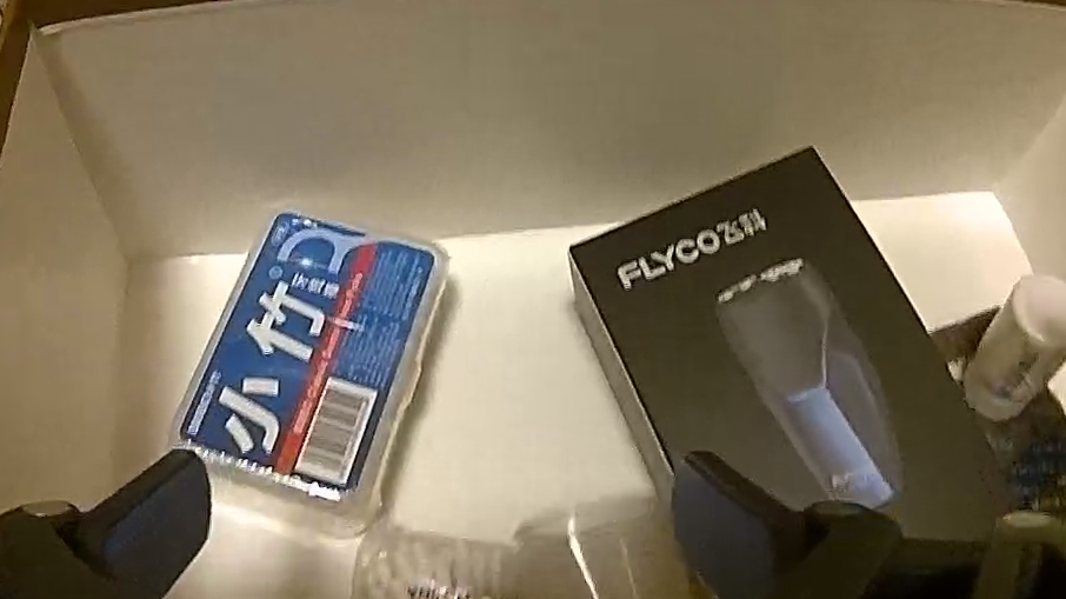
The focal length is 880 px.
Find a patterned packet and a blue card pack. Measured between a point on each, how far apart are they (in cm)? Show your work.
Patterned packet: at (1057, 481), depth: about 20.4 cm
Blue card pack: at (312, 358), depth: about 21.1 cm
Offset across the image: about 21.6 cm
Depth offset = 21.1 - 20.4 = 0.7 cm
Distance = sqrt(offset across the image^2 + depth offset^2) = sqrt(21.6^2 + 0.7^2) = 21.6 cm
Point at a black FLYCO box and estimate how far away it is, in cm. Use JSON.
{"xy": [763, 340], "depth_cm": 19.9}
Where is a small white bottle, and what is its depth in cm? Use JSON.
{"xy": [1027, 346], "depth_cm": 19.6}
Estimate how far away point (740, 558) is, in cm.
10.4
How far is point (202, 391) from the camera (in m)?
0.205
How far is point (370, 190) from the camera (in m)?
0.236
